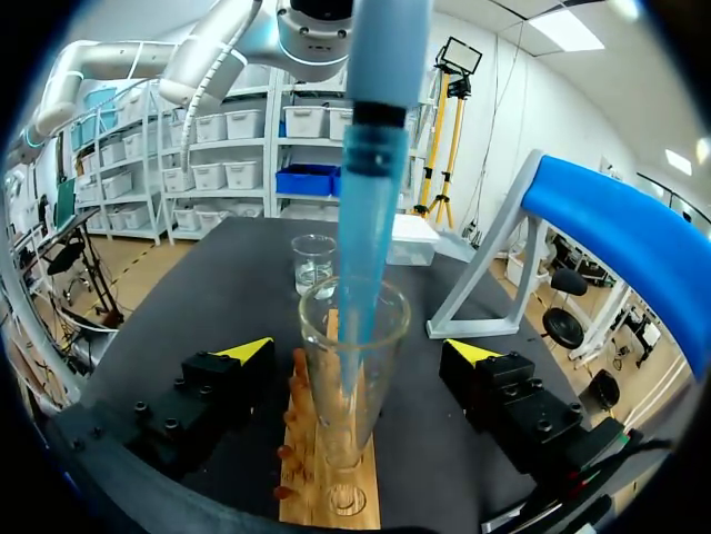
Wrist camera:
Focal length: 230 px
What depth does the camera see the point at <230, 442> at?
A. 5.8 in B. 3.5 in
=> A. 5.8 in
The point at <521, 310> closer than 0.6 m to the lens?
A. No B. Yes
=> B. Yes
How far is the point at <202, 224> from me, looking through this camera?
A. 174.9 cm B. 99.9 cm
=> A. 174.9 cm
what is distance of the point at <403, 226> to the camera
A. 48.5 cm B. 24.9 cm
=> A. 48.5 cm
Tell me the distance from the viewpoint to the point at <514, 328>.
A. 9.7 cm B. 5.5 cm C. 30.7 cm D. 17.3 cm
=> C. 30.7 cm
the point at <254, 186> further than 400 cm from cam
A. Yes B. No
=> B. No
